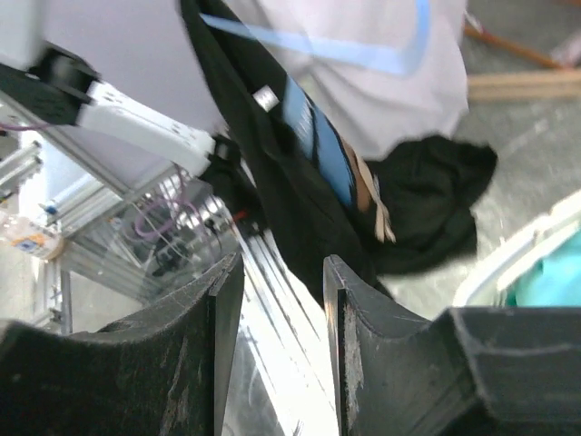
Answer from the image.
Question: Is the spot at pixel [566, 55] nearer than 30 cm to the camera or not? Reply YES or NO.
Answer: NO

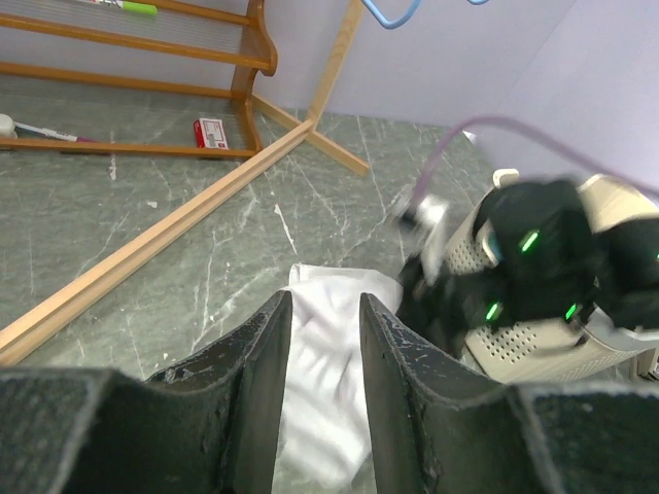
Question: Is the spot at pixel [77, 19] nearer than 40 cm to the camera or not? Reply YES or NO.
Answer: NO

